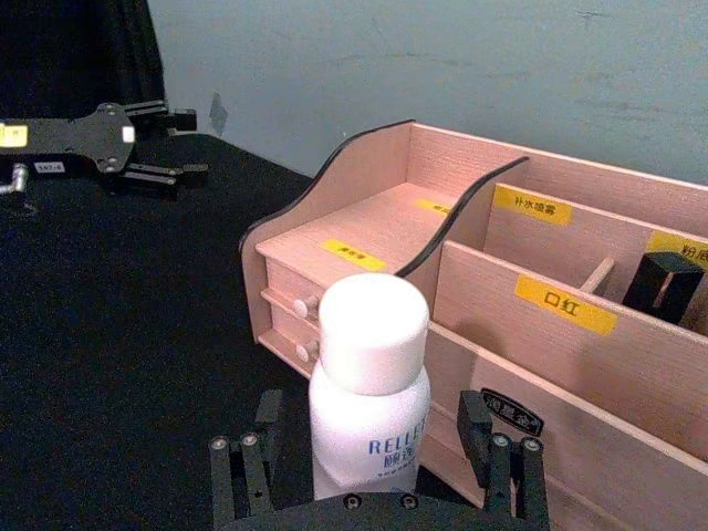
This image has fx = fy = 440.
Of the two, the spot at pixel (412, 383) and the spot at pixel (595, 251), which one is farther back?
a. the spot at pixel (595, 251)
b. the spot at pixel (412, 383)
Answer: a.
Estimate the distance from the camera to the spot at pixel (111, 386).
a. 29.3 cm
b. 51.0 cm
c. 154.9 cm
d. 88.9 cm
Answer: a.
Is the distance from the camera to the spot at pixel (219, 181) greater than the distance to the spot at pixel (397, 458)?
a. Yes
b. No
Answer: a.
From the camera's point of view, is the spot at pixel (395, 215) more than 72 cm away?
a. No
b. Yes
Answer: a.
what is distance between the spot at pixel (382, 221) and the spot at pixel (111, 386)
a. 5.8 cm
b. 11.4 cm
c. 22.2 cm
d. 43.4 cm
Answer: c.
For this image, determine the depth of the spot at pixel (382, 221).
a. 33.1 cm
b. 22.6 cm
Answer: a.
